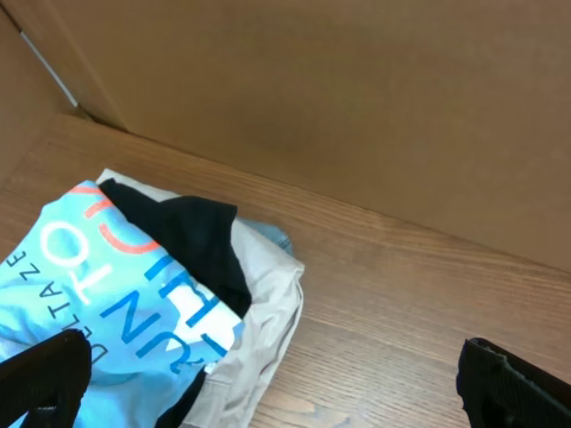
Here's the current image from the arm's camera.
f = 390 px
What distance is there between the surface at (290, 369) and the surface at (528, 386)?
16 in
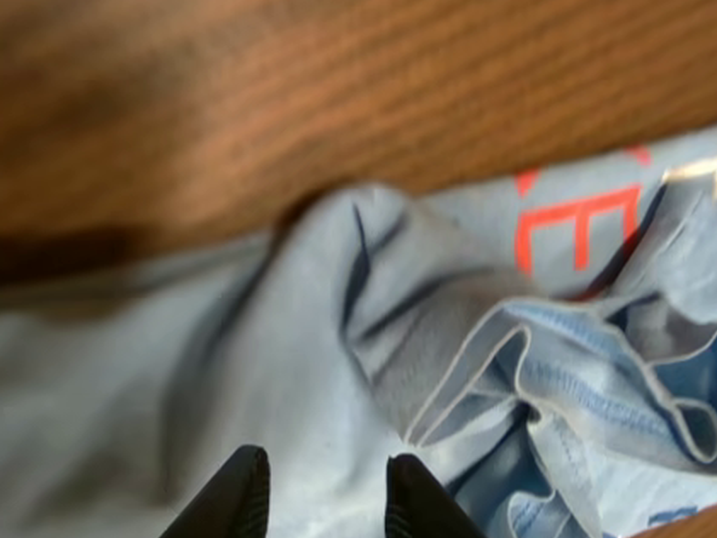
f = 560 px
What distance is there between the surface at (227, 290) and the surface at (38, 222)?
2 in
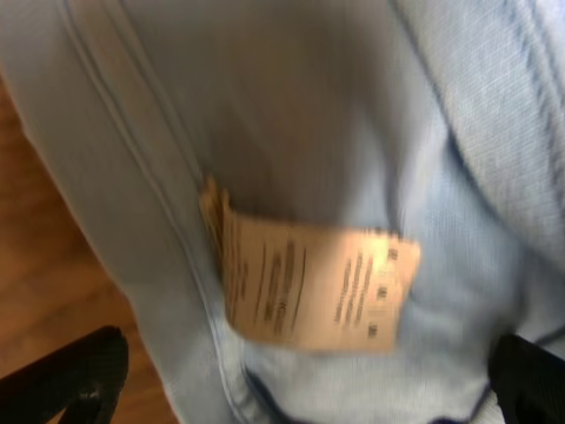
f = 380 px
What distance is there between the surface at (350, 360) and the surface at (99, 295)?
3 in
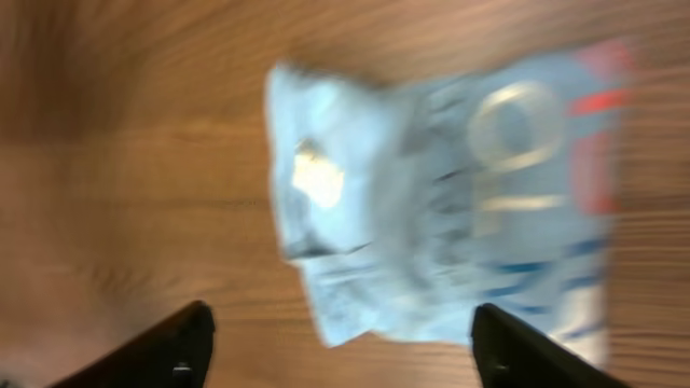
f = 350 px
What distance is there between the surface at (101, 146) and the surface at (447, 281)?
14 in
